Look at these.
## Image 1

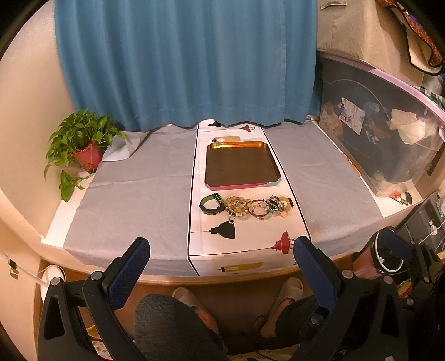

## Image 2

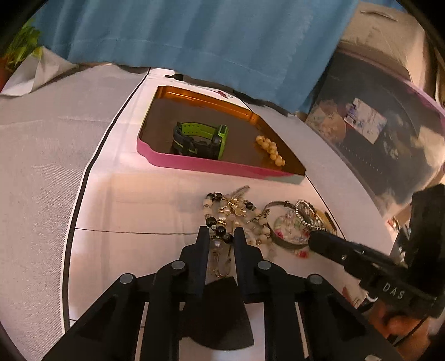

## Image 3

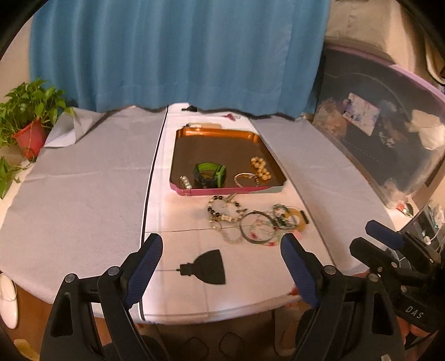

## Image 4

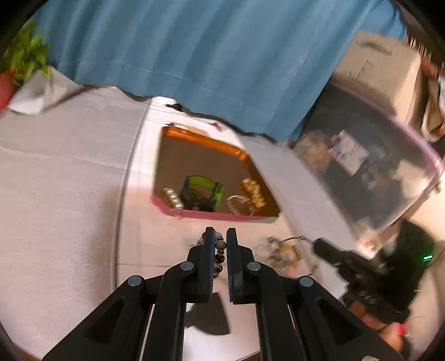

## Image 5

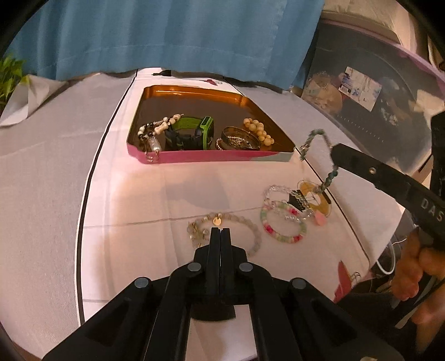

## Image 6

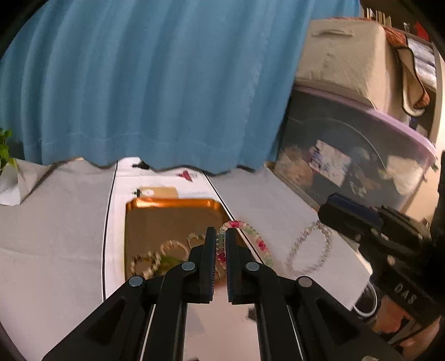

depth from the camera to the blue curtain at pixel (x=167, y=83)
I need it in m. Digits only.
0.396
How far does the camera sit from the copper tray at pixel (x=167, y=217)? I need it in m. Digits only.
0.398
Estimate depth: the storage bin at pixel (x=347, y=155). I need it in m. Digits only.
0.440
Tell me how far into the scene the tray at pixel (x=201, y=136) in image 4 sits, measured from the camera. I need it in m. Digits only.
0.432
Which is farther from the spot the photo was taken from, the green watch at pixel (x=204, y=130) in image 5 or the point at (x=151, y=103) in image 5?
point at (x=151, y=103) in image 5
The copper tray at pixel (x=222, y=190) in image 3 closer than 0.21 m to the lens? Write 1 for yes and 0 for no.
0
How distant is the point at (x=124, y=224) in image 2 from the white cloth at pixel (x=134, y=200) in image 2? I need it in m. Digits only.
0.025
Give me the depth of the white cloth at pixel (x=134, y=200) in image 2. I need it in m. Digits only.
0.128
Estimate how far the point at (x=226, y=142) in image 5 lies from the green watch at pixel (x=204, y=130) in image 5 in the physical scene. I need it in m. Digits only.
0.061
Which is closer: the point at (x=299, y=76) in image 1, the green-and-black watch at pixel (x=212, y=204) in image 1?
green-and-black watch at pixel (x=212, y=204) in image 1
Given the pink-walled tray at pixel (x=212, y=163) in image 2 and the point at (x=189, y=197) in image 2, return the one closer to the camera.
point at (x=189, y=197) in image 2
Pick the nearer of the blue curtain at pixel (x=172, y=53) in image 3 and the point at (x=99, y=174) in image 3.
point at (x=99, y=174) in image 3
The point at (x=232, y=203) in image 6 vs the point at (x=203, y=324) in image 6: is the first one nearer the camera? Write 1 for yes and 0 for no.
0
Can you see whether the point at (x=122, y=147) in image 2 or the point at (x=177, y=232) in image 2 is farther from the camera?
point at (x=122, y=147) in image 2
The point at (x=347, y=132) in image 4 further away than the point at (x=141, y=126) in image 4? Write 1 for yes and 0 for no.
1
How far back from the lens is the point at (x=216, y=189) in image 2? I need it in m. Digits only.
0.172
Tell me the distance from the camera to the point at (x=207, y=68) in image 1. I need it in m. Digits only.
0.638
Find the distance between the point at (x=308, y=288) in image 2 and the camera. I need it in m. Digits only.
0.061
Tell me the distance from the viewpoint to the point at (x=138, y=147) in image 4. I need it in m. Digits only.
0.309
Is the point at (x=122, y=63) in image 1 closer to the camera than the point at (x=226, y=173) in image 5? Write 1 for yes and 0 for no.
0
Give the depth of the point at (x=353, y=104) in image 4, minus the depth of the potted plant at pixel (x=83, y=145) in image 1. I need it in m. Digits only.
-0.105
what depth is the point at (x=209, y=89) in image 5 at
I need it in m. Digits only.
0.364
